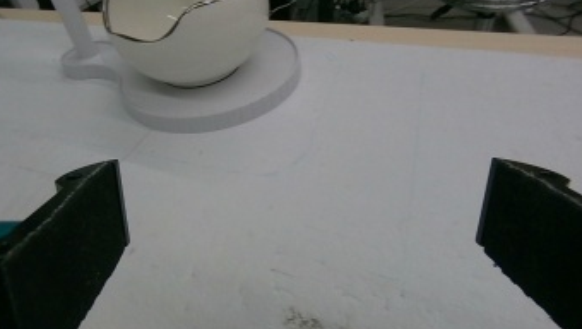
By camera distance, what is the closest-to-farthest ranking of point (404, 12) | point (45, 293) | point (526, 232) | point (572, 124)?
point (45, 293) < point (526, 232) < point (572, 124) < point (404, 12)

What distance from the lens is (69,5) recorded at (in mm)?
336

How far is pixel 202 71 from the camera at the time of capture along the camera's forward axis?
0.278 metres

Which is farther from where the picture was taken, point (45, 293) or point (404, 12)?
point (404, 12)

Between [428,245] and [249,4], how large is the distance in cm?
20.2

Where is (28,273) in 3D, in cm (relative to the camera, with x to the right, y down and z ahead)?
(-4.1, 1.7, 5.5)

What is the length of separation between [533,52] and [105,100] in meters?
0.406

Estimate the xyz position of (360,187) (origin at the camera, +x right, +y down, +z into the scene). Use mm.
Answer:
(43, 15, 240)

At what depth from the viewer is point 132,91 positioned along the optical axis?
31.3 centimetres

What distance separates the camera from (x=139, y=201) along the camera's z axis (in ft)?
0.789

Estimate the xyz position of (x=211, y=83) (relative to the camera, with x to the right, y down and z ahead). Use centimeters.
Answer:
(-6.7, -6.8, 30.6)

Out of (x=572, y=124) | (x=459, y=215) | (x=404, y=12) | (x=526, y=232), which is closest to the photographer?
(x=526, y=232)

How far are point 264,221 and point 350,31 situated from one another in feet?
0.980

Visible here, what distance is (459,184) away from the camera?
238mm

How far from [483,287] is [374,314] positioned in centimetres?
5.6

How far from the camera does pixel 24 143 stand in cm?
29.4

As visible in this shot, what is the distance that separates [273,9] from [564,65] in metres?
1.556

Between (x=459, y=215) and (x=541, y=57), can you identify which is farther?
(x=541, y=57)

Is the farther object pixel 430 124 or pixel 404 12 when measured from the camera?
pixel 404 12

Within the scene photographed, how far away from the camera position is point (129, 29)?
1.020 ft

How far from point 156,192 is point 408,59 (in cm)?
25.1

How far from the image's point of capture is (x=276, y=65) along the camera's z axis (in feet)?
1.077

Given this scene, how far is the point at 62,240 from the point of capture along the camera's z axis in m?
0.064
